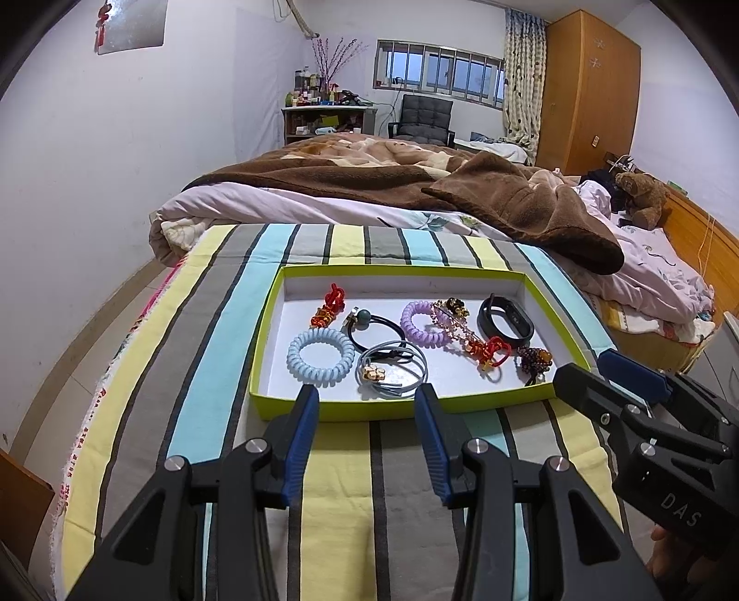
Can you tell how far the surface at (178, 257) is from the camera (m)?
Approximately 0.573 metres

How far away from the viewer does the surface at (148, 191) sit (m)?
Approximately 0.947 metres

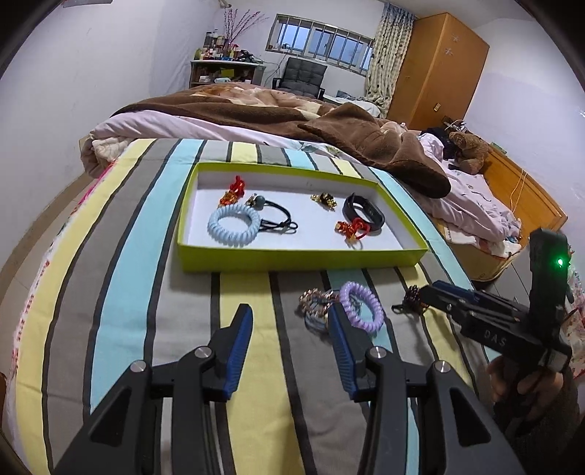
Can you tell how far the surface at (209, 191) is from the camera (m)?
Approximately 0.270 metres

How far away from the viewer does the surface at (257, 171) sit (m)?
Approximately 0.286 metres

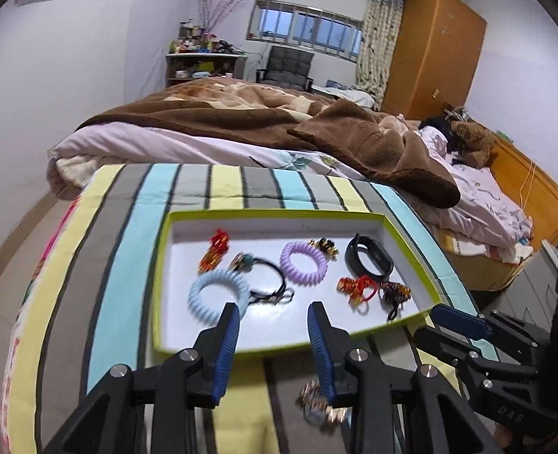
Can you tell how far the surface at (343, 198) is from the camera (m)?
Approximately 0.391 metres

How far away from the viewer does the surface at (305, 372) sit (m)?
Approximately 0.171 metres

